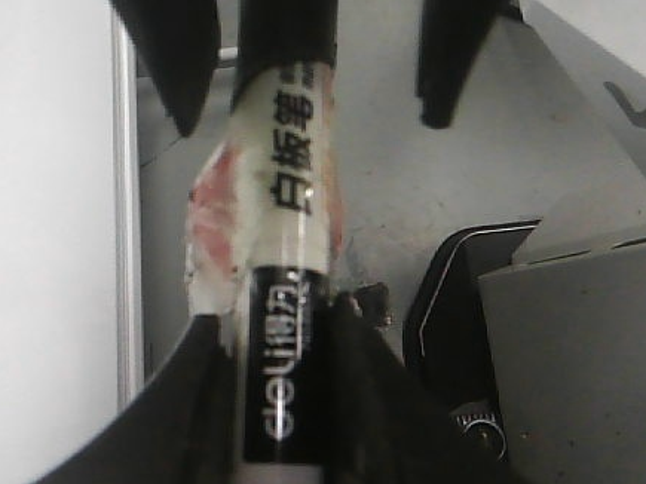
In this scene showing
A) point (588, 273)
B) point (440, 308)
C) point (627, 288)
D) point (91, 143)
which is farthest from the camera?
point (440, 308)

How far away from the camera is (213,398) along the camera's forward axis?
9.8 centimetres

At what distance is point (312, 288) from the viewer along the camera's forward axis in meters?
0.115

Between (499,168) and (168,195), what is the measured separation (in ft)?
1.713

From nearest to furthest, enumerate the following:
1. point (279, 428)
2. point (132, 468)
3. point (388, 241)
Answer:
point (132, 468), point (279, 428), point (388, 241)

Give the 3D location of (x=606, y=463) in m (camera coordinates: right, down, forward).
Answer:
(0.242, 0.189, 0.656)

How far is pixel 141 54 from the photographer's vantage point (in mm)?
114

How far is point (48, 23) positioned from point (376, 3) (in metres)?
0.893

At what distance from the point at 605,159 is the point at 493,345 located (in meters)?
0.420

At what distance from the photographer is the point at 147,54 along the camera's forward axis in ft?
0.372

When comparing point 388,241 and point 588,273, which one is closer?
point 588,273

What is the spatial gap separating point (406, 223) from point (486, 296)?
268 mm

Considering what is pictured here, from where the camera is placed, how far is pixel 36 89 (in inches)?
15.51

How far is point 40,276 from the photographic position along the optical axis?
375mm

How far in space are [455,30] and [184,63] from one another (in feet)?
0.144

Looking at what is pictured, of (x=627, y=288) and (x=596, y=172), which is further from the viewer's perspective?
(x=596, y=172)

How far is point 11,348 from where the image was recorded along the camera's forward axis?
0.354 m

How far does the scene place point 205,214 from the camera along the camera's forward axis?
0.129 m

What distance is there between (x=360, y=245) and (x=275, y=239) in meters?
1.012

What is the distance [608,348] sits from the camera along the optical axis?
63.9 centimetres

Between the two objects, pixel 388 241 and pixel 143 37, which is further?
pixel 388 241

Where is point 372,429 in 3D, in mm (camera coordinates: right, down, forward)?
(6, 22, 87)

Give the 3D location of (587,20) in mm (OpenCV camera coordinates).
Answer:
(135, -114, 378)
